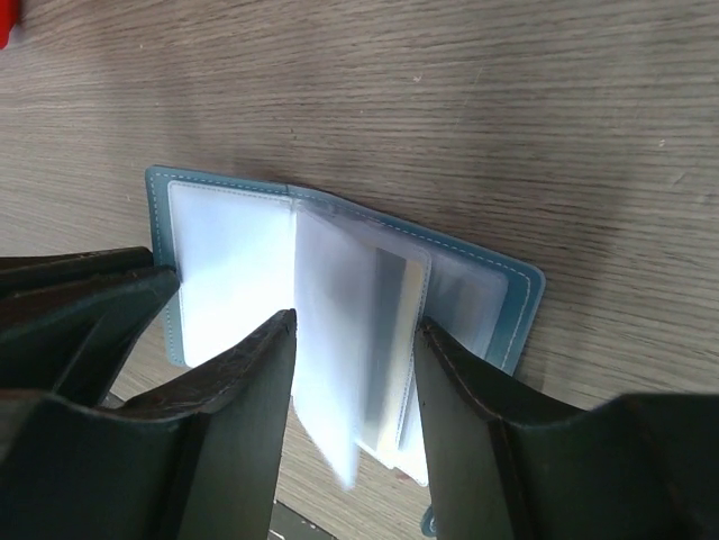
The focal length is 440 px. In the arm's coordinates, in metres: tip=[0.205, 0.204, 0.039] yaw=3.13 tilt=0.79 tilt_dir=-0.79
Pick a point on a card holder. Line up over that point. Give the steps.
Card holder: pixel (255, 250)
Where the gripper would land: (352, 322)
Gap right in the picture ~ -0.053 m
Gap up in the picture ~ 0.014 m
Picture right, in the arm's axes = (cos(yaw), sin(yaw)) = (cos(3.13), sin(3.13)) = (-1.000, 0.012)
Picture up, in the arm's axes = (-sin(yaw), cos(yaw)) = (-0.012, -1.000)
Move = gap right * picture right + gap up * picture up = -0.053 * (-1.000, 0.012) + 0.014 * (-0.012, -1.000) = (0.053, -0.015) m
Target = tip + move = (0.205, 0.204) + (0.053, -0.015) = (0.258, 0.189) m
Distance to move = sqrt(0.053**2 + (-0.015)**2) = 0.055 m
Lined up to begin with (within 0.02 m)? 0.055 >= 0.02, so no
